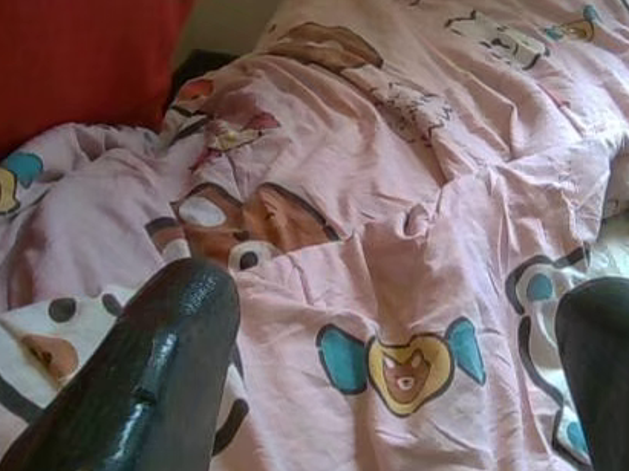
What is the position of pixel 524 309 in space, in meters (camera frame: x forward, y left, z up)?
(0.506, -0.175, -0.063)

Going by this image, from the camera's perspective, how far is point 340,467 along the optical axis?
1.221 ft

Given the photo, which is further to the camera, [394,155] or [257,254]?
[394,155]

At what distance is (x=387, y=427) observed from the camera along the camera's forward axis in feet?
1.290

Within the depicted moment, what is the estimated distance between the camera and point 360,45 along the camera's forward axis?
0.951 metres

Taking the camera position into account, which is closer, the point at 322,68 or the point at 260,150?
the point at 260,150

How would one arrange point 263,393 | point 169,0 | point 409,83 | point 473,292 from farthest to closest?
point 409,83 > point 169,0 > point 473,292 > point 263,393

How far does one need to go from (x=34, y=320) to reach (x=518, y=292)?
36.9 cm

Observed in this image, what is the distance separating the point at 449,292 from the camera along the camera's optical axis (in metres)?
0.462

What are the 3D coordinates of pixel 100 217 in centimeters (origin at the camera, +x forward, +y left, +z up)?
(50.1, 17.1, 1.3)

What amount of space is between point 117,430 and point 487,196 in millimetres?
560

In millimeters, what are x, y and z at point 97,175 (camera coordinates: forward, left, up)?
(574, 197, 54)

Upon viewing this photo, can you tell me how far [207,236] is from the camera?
56.5 centimetres

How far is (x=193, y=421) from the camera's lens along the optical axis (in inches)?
3.10

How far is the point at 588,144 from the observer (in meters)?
0.625

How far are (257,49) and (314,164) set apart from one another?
0.459m

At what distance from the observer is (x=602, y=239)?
66.5cm

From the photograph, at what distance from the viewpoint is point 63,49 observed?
525 millimetres

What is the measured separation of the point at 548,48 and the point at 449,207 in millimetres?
653

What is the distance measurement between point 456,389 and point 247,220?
10.43 inches

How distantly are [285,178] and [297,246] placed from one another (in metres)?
0.100

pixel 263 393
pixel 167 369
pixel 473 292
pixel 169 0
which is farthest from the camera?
pixel 169 0

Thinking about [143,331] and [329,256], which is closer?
[143,331]
